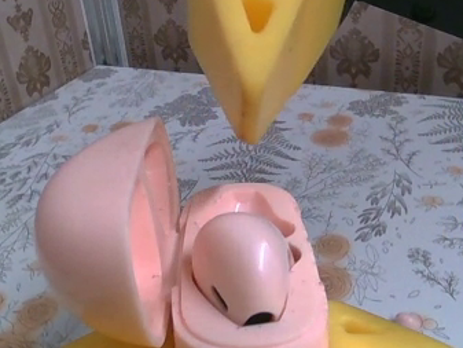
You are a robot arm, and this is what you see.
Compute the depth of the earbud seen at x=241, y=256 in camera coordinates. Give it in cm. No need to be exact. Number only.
7
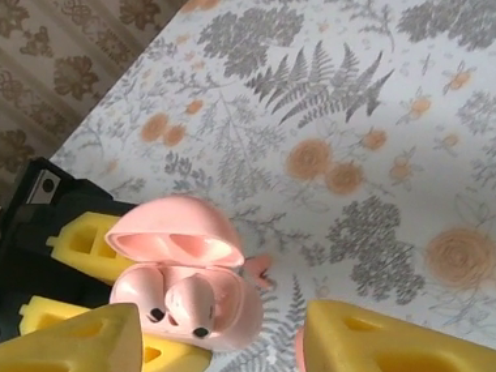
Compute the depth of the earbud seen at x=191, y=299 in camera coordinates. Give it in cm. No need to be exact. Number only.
14
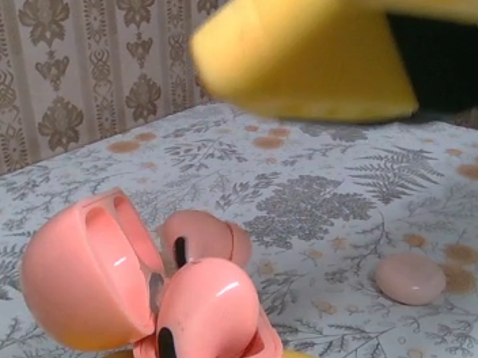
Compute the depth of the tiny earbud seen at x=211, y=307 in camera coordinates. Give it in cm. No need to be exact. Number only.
7
